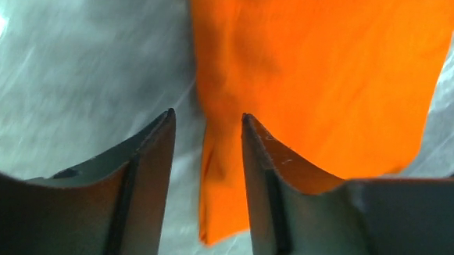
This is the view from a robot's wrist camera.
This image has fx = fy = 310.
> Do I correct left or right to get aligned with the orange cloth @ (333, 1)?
right
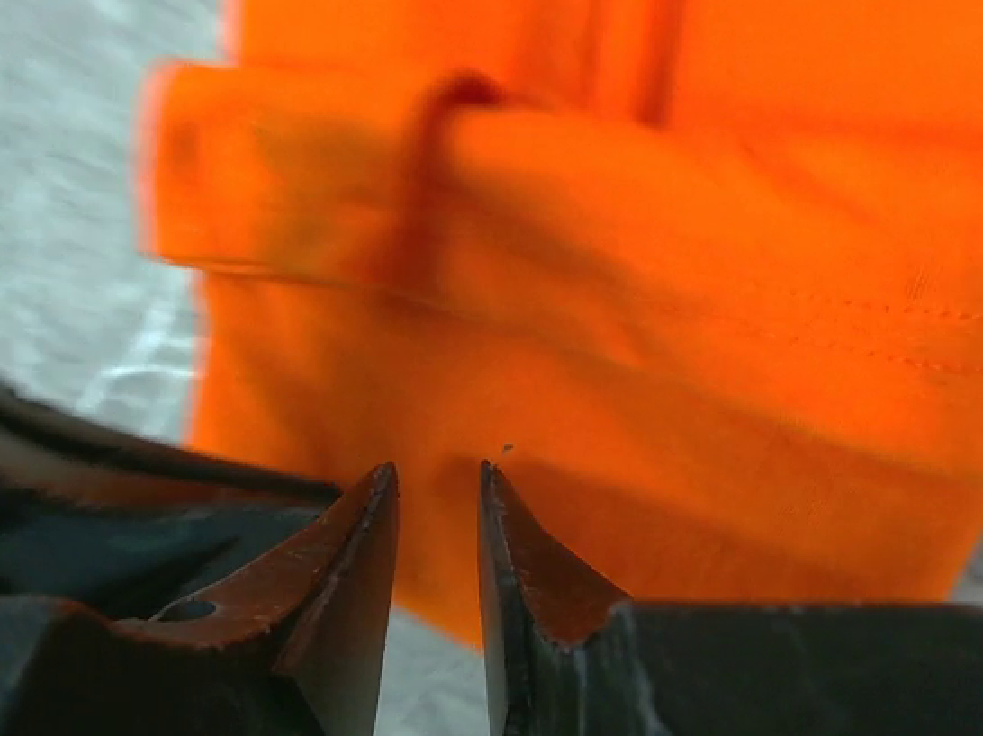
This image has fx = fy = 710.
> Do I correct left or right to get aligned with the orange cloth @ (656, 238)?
right
